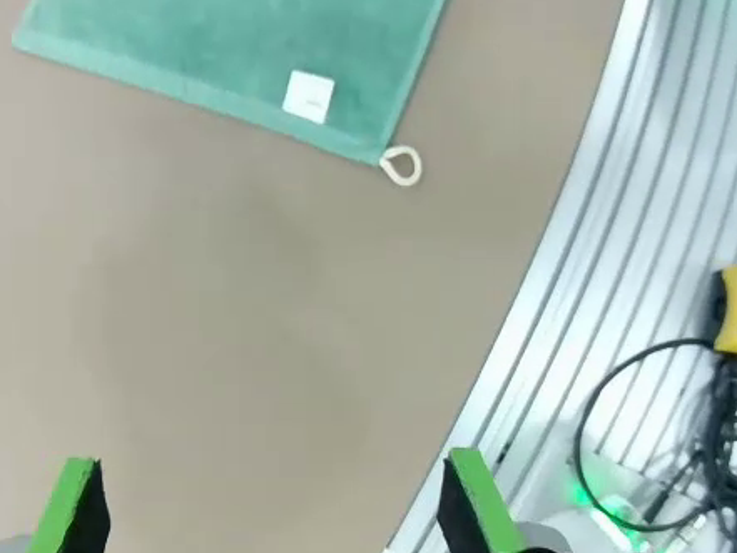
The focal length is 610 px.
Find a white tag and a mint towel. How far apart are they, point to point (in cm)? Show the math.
White tag: at (310, 91), depth ≈ 43.0 cm
Mint towel: at (248, 5), depth ≈ 43.7 cm
Offset in the image plane ≈ 8.9 cm
Depth offset = 43.7 - 43.0 = 0.7 cm
Total distance = √(offset in the image plane² + depth offset²) = √(8.9² + 0.7²) = 8.9 cm
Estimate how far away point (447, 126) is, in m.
0.414
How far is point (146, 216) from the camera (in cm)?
46.1
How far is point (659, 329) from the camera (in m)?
0.507
